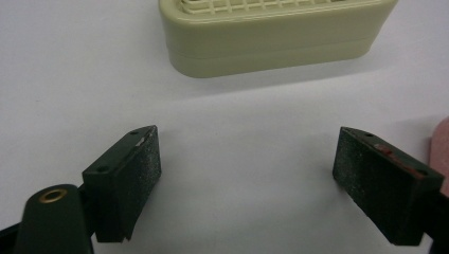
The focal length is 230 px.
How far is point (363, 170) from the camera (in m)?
0.075
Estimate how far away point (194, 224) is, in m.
0.091
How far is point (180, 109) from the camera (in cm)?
11.7
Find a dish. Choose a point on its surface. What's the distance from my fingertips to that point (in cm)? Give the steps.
Where the fingertips would meet: pixel (244, 142), depth: about 11.4 cm
Dish: pixel (275, 36), depth: about 11.1 cm
Forward = object depth - fingertip depth = 11.1 - 11.4 = -0.3 cm
Right of the fingertips: about 1.5 cm
Down from the fingertips: about -5.1 cm
Straight-line distance = sqrt(forward^2 + right^2 + down^2) = sqrt((-0.3)^2 + 1.5^2 + (-5.1)^2) = 5.3 cm
